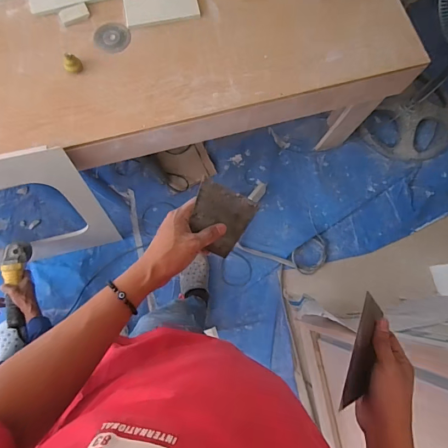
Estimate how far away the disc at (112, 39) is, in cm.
103.4
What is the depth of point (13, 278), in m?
1.173
